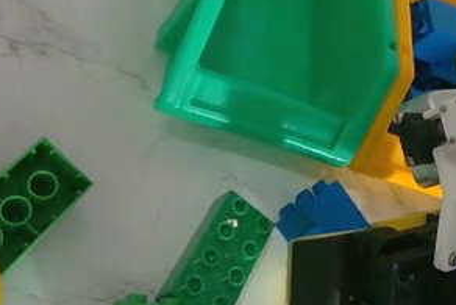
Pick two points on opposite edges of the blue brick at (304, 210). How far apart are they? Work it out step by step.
Actual span ≈ 4.4 cm
Opposite edges: (278, 214), (353, 203)
Apparent span = √((353 − 278)² + (214 − 203)²) = 76 px
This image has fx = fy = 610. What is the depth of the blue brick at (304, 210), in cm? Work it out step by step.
Depth = focal length × actual span / apparent span = 610 × 4.4 / 76 = 35.3 cm
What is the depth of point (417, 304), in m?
0.26
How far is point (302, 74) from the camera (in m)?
0.41
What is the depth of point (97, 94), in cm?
32.5
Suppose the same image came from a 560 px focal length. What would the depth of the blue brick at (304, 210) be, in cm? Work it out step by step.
Depth = focal length × actual span / apparent span = 560 × 4.4 / 76 = 32.4 cm
